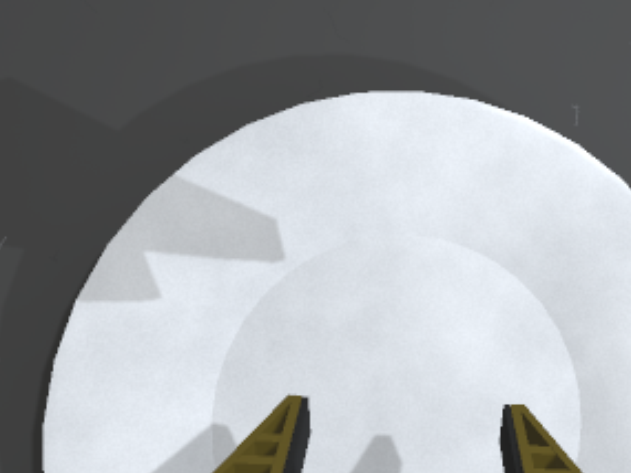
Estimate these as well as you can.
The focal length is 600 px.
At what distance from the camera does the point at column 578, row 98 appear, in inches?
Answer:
7.9
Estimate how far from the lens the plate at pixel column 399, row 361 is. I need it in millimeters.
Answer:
194
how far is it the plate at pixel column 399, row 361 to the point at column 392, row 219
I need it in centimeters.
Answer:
4.6
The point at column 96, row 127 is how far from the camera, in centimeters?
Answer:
20.5
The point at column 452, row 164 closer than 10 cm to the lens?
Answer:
no
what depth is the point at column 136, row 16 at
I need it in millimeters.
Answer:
207
